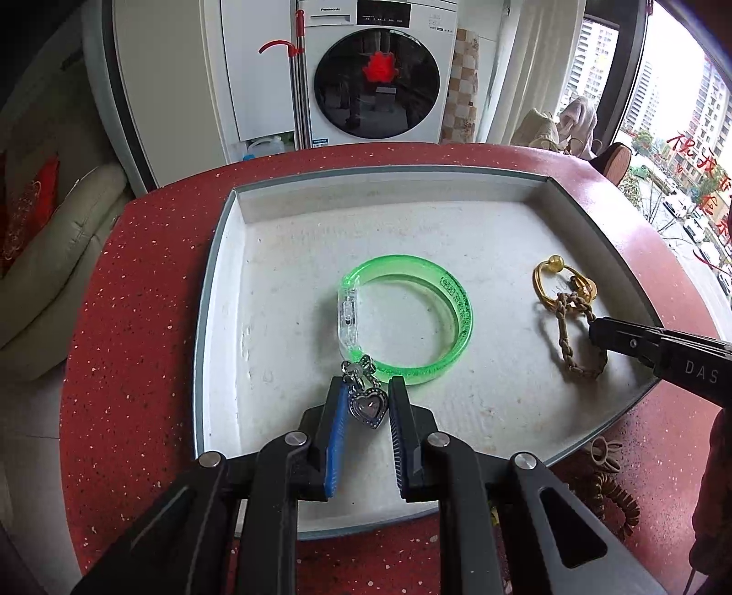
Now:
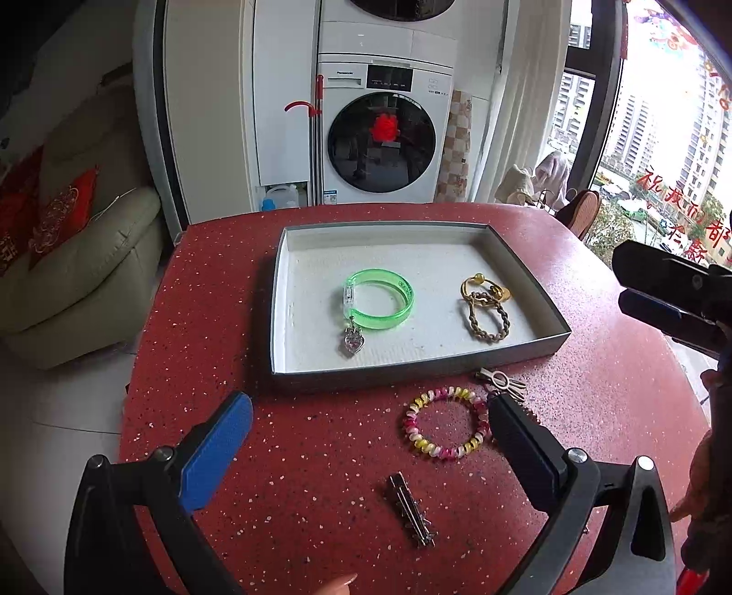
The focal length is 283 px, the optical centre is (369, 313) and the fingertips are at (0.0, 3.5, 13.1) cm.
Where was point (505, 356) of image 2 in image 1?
[616, 417]
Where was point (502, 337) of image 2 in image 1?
[601, 369]
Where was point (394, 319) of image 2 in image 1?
[440, 364]
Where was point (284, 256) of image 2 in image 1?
[233, 235]
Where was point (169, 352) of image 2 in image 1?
[90, 419]
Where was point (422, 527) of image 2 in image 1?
out of view
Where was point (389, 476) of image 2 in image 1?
out of view
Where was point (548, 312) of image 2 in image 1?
[641, 312]
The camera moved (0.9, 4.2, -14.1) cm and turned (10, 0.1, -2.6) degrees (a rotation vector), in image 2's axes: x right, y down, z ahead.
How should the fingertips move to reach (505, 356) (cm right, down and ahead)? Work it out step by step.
In image 1: (616, 417)
Lens distortion: too large to triangulate
Depth by eye ≈ 23.7 cm
Right of the camera ≈ 12.6 cm
Down from the camera ≈ 4.0 cm
From the fingertips = (right, down, depth) − fingertips = (12.6, 4.0, 23.7) − (0.0, 3.5, 13.1) = (12.6, 0.5, 10.6) cm
Would closing now pinch that exact spot? no
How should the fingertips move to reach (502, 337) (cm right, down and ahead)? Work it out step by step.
In image 1: (601, 369)
Lens distortion: too large to triangulate
Depth by eye ≈ 26.9 cm
Right of the camera ≈ 13.8 cm
Down from the camera ≈ 2.5 cm
From the fingertips = (right, down, depth) − fingertips = (13.8, 2.5, 26.9) − (0.0, 3.5, 13.1) = (13.8, -1.0, 13.8) cm
Would closing now pinch that exact spot? no
